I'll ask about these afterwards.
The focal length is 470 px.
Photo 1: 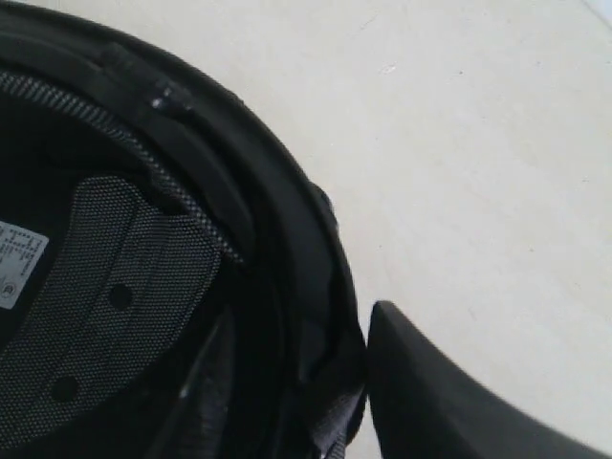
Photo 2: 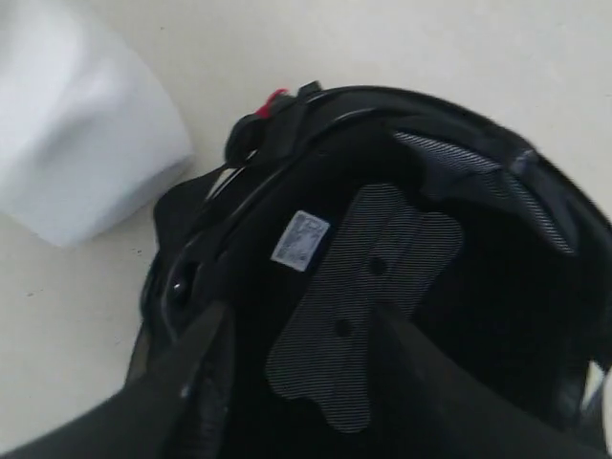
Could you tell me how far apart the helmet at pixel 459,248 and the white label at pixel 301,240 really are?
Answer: 103 millimeters
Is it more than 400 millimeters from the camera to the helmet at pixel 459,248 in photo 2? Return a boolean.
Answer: False
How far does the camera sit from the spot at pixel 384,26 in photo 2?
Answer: 391 millimeters
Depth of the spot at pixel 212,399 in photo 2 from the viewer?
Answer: 90 millimeters
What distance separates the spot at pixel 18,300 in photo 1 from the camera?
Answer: 228 millimeters
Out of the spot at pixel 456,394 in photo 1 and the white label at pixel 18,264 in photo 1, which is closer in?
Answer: The spot at pixel 456,394 in photo 1
